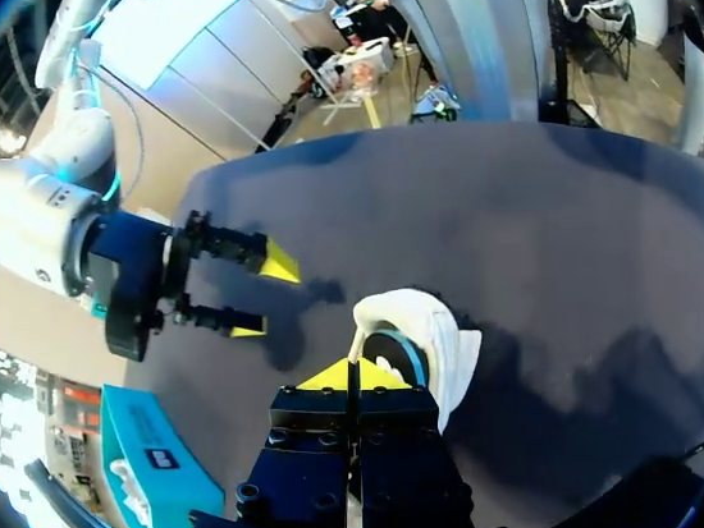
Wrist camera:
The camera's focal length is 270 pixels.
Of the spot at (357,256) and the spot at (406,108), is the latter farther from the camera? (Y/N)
Y.

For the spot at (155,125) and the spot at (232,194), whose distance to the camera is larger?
The spot at (155,125).

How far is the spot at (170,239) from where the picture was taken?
16.4 cm.

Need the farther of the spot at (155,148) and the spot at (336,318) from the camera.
The spot at (155,148).

